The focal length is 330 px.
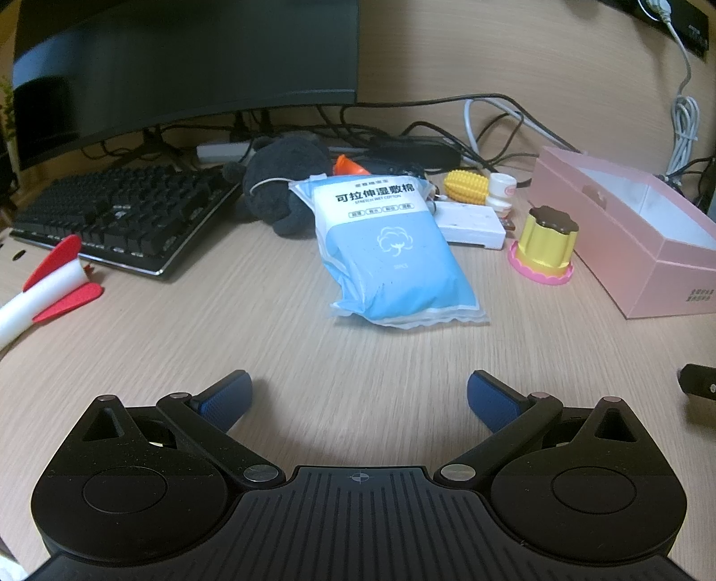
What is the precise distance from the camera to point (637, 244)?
173 mm

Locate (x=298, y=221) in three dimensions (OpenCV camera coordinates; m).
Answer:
(-0.045, -0.055, 0.242)

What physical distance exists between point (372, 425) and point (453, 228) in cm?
16.2

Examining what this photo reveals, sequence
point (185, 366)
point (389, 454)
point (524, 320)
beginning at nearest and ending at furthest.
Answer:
point (389, 454) → point (185, 366) → point (524, 320)

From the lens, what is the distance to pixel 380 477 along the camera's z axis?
60 millimetres

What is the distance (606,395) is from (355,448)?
138 millimetres

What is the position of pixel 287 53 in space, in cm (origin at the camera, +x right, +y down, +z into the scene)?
(-7.4, -24.9, 27.5)

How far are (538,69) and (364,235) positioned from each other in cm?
38.4

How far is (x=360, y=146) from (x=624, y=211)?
13.11 inches

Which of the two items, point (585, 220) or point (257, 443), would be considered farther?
point (585, 220)

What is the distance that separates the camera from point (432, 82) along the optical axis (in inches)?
14.77

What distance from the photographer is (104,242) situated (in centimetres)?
22.4

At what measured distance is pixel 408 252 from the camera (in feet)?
0.57

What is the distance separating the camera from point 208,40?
0.27 meters

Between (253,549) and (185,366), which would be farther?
(185,366)

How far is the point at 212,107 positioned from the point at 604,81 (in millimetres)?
517

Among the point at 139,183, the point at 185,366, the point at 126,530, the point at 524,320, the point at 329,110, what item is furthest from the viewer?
the point at 329,110

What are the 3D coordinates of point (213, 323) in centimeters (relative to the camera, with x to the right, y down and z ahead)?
(-8.7, 1.7, 18.7)

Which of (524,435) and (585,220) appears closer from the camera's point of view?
(524,435)

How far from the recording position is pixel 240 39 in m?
0.27

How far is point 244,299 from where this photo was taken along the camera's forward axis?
0.670 ft

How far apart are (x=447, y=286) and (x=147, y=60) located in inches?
17.67

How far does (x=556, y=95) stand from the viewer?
336mm
